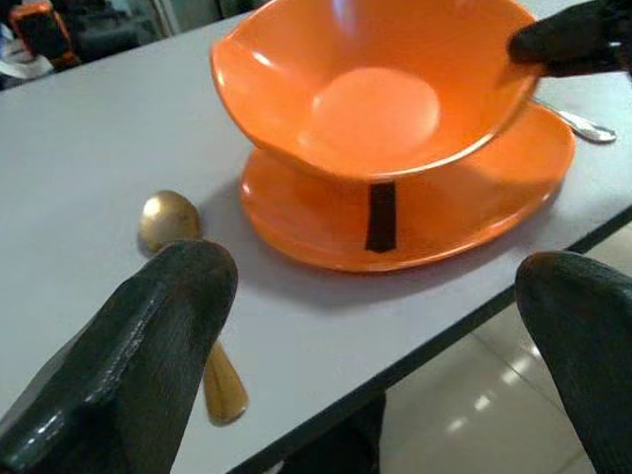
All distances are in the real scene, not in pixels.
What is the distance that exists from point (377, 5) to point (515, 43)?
11.2 centimetres

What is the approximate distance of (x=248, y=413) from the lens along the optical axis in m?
0.217

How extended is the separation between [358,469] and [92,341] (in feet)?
2.593

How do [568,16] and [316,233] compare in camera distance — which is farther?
[316,233]

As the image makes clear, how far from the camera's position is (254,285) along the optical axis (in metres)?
0.275

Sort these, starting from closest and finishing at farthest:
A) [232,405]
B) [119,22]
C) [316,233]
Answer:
[232,405]
[316,233]
[119,22]

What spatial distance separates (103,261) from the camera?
12.63 inches

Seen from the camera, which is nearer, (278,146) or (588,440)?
(588,440)

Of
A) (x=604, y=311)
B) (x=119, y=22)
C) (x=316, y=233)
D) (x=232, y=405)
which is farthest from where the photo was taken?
(x=119, y=22)

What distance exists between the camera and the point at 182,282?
0.258 feet

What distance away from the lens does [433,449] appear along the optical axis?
83.7cm

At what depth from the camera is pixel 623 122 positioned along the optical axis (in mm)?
329

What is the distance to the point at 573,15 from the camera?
0.227m

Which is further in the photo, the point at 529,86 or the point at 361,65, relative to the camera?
the point at 361,65

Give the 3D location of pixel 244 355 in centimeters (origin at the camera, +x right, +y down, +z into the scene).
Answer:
(-3.6, 5.9, 24.1)

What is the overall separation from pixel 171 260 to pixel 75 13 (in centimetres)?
95.7

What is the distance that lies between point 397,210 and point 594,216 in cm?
11.5

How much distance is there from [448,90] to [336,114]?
0.250 feet

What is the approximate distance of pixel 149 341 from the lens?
2.61 inches

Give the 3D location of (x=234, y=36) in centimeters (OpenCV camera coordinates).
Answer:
(-5.4, -13.2, 31.0)

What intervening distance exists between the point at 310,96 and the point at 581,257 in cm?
27.1

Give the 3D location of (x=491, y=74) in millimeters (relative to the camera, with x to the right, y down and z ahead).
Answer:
(106, -98, 280)

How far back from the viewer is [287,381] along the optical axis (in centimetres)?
22.5
